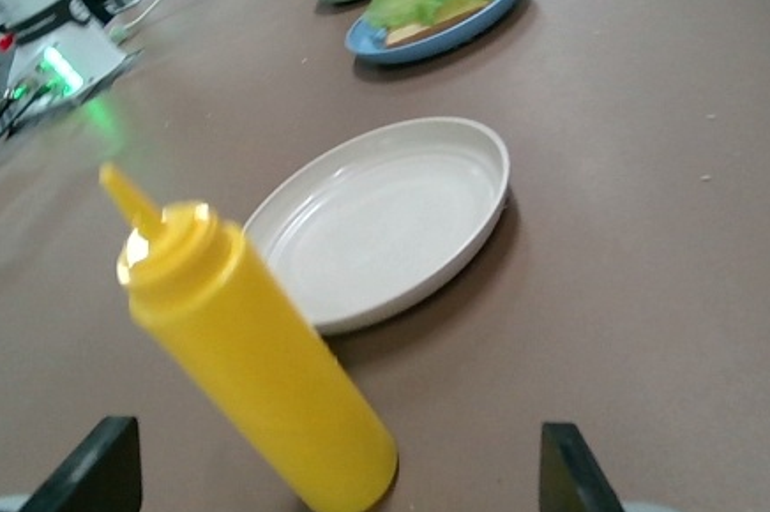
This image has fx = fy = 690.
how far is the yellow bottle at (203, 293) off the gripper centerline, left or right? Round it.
0.05 m left
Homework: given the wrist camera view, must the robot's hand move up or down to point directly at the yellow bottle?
up
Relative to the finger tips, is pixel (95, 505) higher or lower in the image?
lower
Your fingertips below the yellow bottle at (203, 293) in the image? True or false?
true
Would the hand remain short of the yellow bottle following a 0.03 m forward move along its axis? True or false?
true
